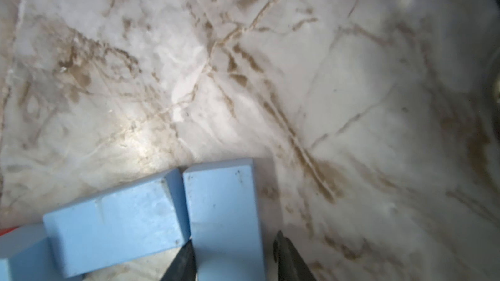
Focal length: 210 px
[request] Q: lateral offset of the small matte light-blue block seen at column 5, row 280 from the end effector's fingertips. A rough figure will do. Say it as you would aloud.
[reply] Left nine centimetres
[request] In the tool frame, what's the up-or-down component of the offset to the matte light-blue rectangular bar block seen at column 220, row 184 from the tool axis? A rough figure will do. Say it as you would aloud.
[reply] Up three centimetres
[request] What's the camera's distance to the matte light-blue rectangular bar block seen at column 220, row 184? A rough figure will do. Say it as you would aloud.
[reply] Eight centimetres
